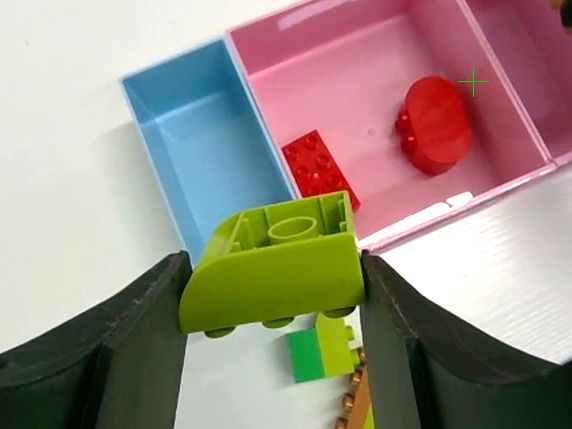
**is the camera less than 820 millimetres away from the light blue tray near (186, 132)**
Yes

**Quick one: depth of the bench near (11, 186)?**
Estimated at 397 millimetres.

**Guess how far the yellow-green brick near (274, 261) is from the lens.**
Depth: 124 millimetres.

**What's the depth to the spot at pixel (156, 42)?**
The camera is 415 millimetres from the spot at pixel (156, 42).

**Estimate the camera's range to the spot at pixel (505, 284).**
368 millimetres.

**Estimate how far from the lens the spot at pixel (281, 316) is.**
I'd say 129 millimetres.

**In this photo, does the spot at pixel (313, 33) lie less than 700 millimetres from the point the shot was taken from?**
Yes

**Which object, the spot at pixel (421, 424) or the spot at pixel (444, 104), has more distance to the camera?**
It would be the spot at pixel (444, 104).

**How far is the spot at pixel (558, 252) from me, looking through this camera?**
Approximately 370 millimetres.

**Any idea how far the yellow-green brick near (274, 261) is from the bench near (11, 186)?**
Best guess: 342 millimetres.

